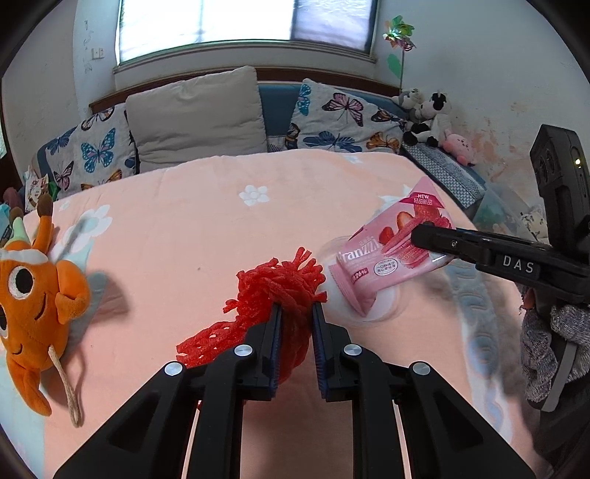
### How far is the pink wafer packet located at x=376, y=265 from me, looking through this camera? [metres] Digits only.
0.168

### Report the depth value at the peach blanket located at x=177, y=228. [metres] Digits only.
0.233

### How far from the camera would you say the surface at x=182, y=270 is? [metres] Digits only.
0.198

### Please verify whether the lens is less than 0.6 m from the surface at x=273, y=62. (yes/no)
no

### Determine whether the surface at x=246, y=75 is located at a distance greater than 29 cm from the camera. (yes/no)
yes

